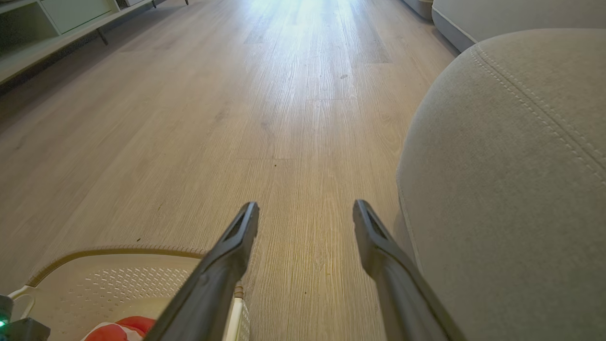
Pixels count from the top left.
Which is farther from the spot the photo was taken from, the point at <535, 84> or the point at <552, 245>? Format: JSON
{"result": "point at <535, 84>"}
Is the point at <126, 172> or is the point at <363, 321> the farther one from the camera? Format: JSON
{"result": "point at <126, 172>"}
How far away does the point at <433, 37> sit from the point where this was shot? Use inches. Format: JSON
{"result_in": 47.2}
What's the distance from my viewpoint to the point at <185, 207>? Use inches. Format: JSON
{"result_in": 22.1}
What is the Euclidean distance between the point at <552, 245> and the point at <50, 200>? Use inches. Format: JSON
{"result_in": 37.6}
Let me know the depth of the point at <50, 200>. Use inches. Format: JSON
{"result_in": 24.0}
how far the point at <363, 321> from the point at <185, 207>
Use inches. Format: JSON
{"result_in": 17.6}
